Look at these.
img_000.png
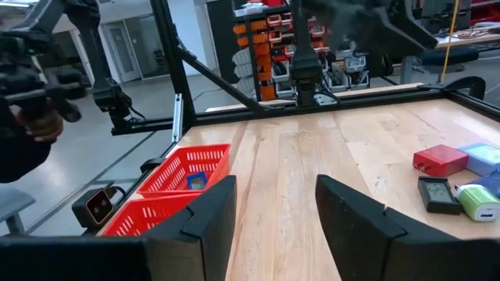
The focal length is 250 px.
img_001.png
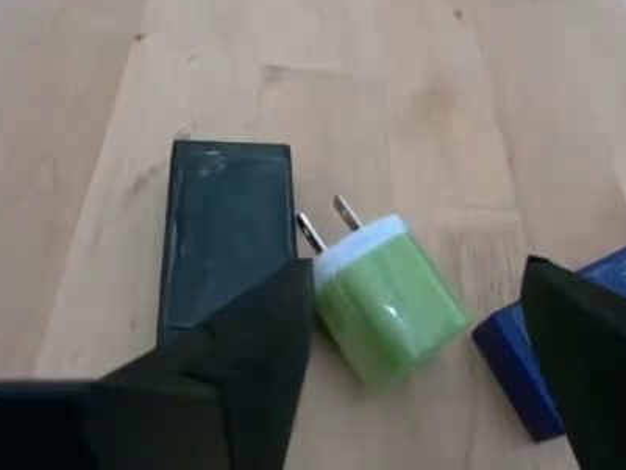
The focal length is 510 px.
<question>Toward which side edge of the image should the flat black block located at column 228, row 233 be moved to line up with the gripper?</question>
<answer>right</answer>
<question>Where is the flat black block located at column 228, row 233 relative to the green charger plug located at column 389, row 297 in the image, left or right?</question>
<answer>left</answer>
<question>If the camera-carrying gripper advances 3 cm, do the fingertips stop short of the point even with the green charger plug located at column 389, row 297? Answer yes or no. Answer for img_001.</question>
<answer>No.</answer>
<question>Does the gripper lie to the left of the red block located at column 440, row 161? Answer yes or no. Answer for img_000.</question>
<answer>Yes.</answer>
